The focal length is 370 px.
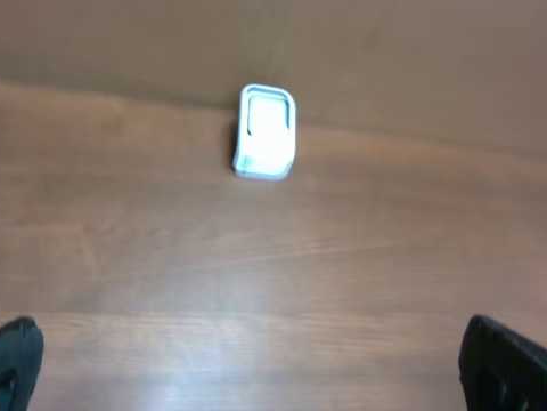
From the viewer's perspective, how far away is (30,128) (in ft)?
1.757

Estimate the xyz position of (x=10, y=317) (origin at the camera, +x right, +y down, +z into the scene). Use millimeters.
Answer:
(-308, 132, 403)

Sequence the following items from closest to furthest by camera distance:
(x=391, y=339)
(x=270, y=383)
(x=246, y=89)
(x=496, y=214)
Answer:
1. (x=270, y=383)
2. (x=391, y=339)
3. (x=246, y=89)
4. (x=496, y=214)

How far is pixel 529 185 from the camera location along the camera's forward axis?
841 millimetres

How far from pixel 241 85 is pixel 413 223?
38.9 centimetres

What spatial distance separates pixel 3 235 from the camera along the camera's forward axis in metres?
0.446

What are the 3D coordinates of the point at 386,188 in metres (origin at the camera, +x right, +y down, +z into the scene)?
(0.206, -0.030, 0.704)

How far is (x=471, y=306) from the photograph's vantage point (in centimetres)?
62.6

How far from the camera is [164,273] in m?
0.491

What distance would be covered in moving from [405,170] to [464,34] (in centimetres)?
24.7

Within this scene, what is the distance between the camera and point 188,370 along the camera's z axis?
17.33 inches

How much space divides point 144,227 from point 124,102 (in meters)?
0.245

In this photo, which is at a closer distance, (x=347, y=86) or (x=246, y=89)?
(x=246, y=89)

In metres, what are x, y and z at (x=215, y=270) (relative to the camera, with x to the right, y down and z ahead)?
(-0.082, 0.091, 0.518)

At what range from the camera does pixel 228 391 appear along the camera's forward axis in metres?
0.443

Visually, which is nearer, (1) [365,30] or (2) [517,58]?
(1) [365,30]

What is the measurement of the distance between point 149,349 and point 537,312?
2.088 ft

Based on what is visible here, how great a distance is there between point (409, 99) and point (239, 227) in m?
0.415

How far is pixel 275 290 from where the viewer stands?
1.740ft

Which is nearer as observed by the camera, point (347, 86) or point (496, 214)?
point (347, 86)

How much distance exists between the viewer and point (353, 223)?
0.638 meters

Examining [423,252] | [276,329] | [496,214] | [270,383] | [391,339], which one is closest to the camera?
[270,383]
